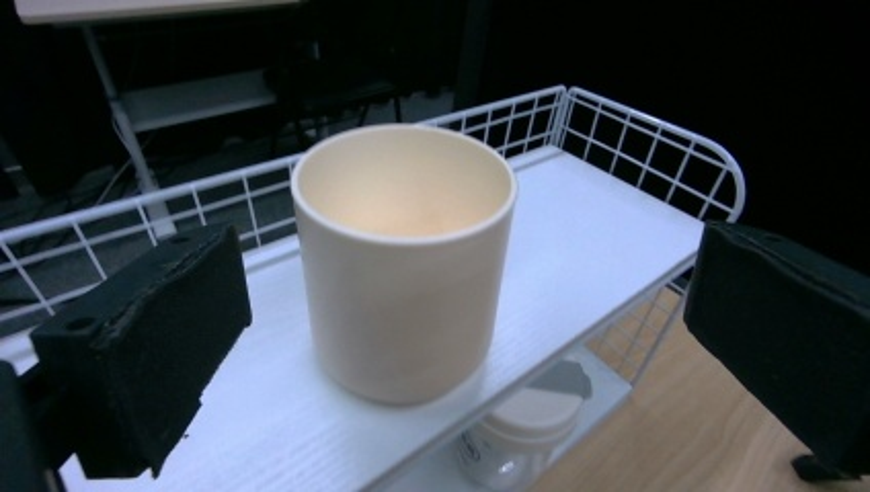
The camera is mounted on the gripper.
Using a depth slice that isolates whichever of the cream cup and the jar is nearer, would the slice exclude the jar?
Yes
Moving the cream cup and the jar only sideways so that one eclipses the other as seen from the camera, which does the eclipsing, the jar or the cream cup?
The cream cup
